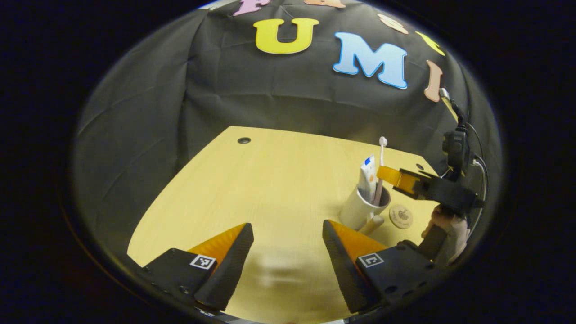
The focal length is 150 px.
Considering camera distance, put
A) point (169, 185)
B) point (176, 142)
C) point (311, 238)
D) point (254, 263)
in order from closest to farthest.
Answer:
1. point (254, 263)
2. point (311, 238)
3. point (169, 185)
4. point (176, 142)

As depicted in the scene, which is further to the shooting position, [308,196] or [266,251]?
[308,196]

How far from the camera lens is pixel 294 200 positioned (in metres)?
0.331

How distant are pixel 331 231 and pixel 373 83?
0.746 m

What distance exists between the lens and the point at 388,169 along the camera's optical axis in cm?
19.4

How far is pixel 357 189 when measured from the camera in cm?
24.3

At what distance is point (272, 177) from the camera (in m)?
0.393

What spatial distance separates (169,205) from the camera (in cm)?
25.5

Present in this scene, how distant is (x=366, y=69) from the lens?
46.0 centimetres

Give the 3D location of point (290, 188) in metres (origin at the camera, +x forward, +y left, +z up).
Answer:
(0.364, -0.006, -0.073)

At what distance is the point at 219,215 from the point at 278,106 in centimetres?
62.8

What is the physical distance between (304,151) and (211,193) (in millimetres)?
357

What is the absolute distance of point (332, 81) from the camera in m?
0.551

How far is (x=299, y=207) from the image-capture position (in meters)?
0.315

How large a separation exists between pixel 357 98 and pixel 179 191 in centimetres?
82.6

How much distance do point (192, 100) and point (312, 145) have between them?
83.0 cm

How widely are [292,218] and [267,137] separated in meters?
0.421

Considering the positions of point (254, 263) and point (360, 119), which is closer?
point (254, 263)

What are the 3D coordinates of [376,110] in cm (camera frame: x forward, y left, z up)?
(57.3, -44.8, 31.0)

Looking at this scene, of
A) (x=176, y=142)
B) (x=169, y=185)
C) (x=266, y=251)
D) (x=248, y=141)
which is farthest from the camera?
(x=176, y=142)

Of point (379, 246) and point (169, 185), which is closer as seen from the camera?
point (379, 246)

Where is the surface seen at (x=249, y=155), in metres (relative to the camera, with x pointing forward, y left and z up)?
(0.479, 0.133, 0.033)

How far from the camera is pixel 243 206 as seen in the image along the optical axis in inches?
11.90
